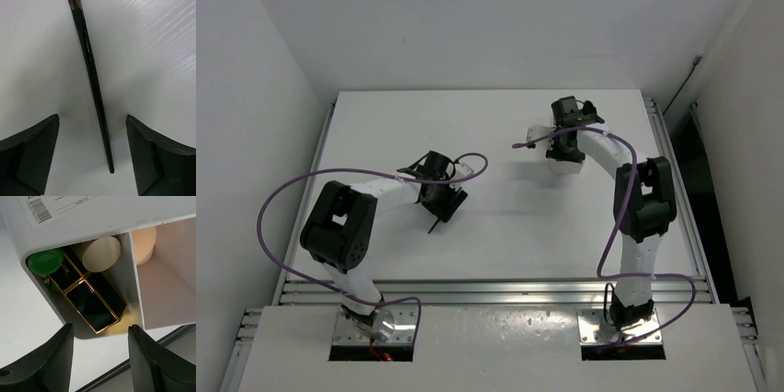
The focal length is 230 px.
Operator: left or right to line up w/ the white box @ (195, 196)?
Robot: right
